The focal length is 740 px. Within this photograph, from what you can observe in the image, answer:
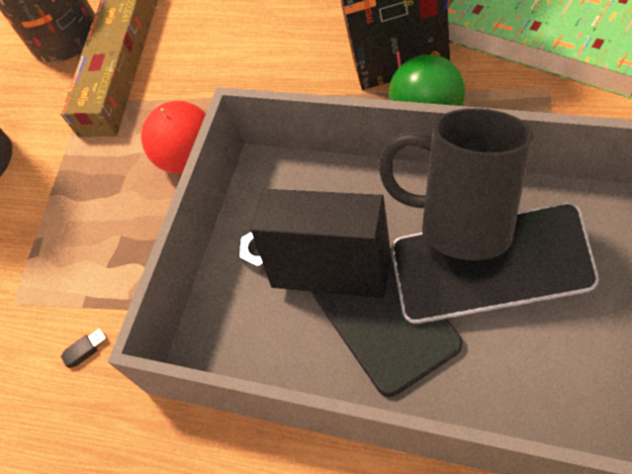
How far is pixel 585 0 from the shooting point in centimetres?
68.2

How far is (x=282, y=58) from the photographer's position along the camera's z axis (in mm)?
757

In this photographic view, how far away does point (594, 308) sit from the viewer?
0.565 m

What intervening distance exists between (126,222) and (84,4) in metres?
0.271

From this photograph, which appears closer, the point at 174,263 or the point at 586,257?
the point at 586,257

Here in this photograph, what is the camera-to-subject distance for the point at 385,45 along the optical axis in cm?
67.0

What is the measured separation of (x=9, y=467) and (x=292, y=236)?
0.304m

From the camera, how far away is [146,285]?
0.566m

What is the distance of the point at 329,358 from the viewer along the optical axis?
0.585 meters

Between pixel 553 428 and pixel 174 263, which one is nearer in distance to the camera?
pixel 553 428

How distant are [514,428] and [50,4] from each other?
1.976 ft

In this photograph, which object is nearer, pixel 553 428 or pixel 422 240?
pixel 553 428

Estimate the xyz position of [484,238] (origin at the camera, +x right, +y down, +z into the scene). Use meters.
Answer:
(0.118, 0.001, 0.523)

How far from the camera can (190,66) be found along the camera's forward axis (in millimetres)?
777

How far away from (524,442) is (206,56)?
513 millimetres

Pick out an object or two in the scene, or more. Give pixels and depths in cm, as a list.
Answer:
- mug (467, 180): 49.7 cm
- USB stick (82, 348): 62.6 cm
- phone (501, 281): 56.2 cm
- ball (428, 82): 62.4 cm

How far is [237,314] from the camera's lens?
620 mm

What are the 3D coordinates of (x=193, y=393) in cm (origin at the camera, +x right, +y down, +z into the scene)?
(-9.3, 11.8, 55.6)
